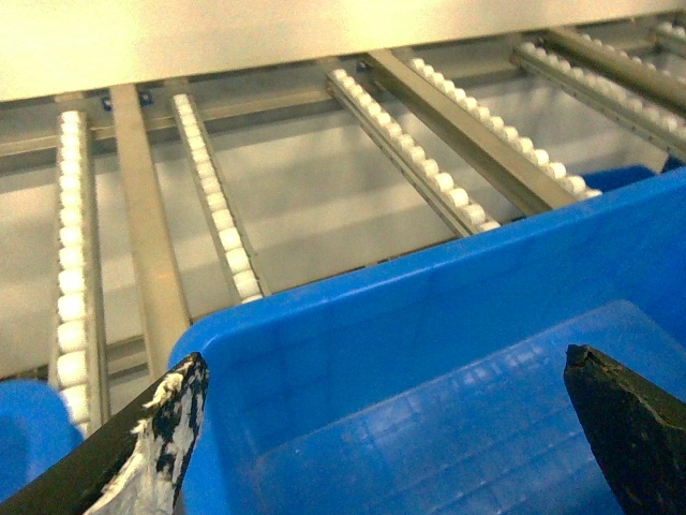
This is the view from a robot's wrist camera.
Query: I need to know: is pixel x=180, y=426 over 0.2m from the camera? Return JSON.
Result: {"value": false}
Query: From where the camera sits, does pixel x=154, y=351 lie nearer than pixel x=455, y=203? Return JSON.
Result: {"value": true}
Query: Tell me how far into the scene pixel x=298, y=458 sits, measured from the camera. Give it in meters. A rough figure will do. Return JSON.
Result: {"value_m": 0.32}
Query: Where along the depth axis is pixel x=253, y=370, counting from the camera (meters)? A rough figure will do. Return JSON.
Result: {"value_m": 0.23}
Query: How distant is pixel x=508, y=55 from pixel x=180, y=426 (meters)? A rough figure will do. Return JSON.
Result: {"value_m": 1.07}
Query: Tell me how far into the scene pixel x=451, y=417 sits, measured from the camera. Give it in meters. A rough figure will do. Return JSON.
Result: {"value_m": 0.35}
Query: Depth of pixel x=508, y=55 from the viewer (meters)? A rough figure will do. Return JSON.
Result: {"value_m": 0.95}
